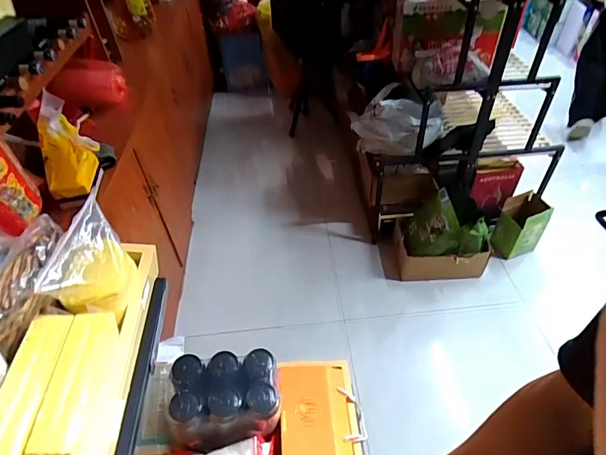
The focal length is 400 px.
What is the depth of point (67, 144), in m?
1.02
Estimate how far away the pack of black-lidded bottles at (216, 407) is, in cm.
73.3
